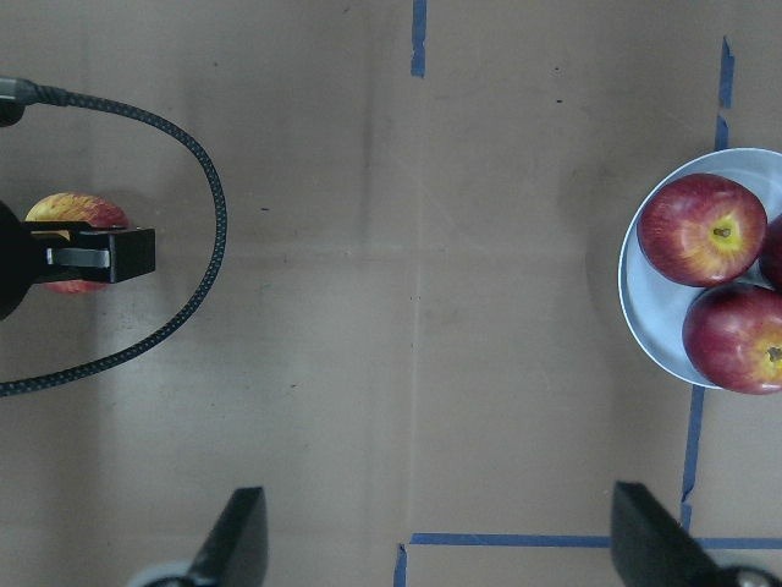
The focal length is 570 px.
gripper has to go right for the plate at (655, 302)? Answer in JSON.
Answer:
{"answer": true}
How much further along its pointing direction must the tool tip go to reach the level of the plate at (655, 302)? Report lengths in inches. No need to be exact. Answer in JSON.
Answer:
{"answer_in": 11}
